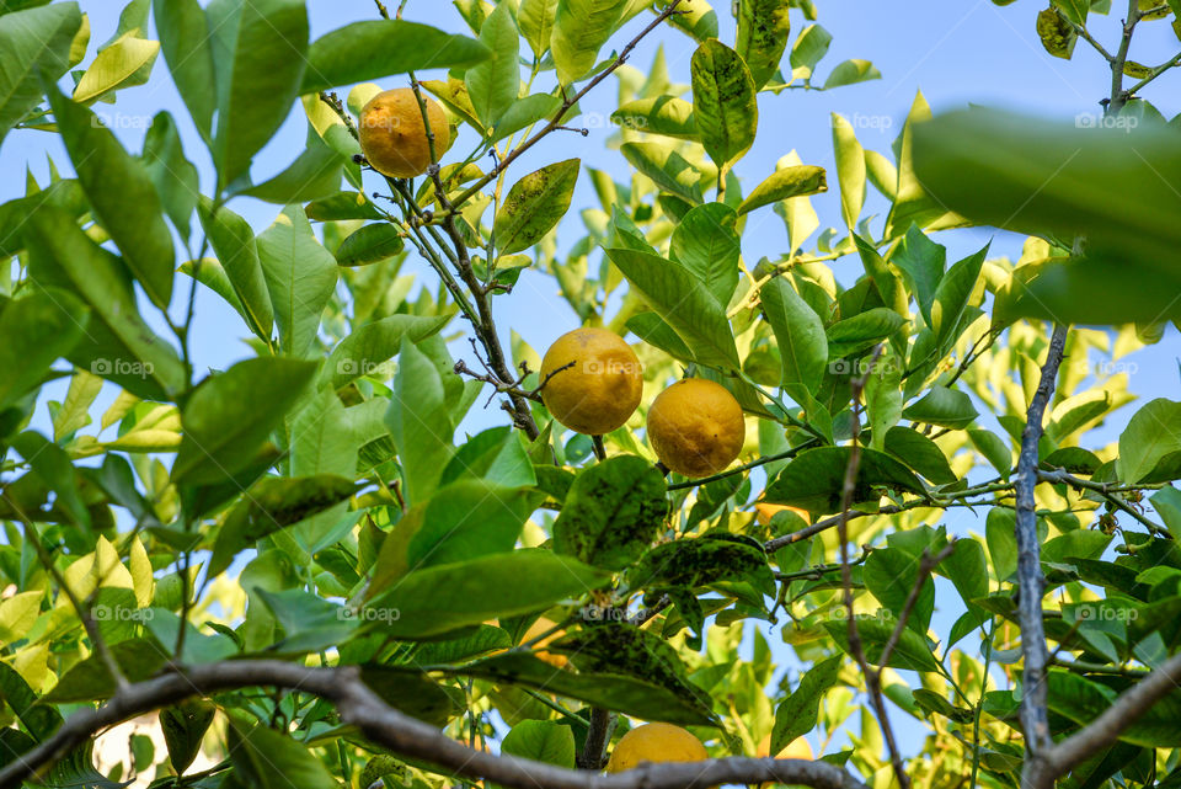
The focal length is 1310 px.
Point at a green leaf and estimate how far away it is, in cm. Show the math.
Pixel: (591, 689)
Opposite edges: (468, 665), (714, 719)
Span in pixels = √((714 - 468)² + (719 - 665)²) = 252 px
Physical span ≈ 12.4 cm
Depth = focal length · physical span / span in pixels = 1310 · 12.4 / 252 = 64.5 cm
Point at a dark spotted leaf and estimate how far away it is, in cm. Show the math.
Pixel: (274, 511)
Opposite edges: (213, 545), (342, 476)
Span in pixels = √((342 - 213)² + (545 - 476)²) = 146 px
Physical span ≈ 7.4 cm
Depth = focal length · physical span / span in pixels = 1310 · 7.4 / 146 = 66.4 cm
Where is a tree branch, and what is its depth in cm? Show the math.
Pixel: (1035, 566)
Opposite edges: (1022, 782), (1133, 0)
Span in pixels = √((1133 - 1022)² + (782 - 0)²) = 790 px
Physical span ≈ 42.4 cm
Depth = focal length · physical span / span in pixels = 1310 · 42.4 / 790 = 70.3 cm
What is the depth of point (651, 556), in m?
0.738
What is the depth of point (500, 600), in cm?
61.6
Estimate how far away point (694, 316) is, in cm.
94.1
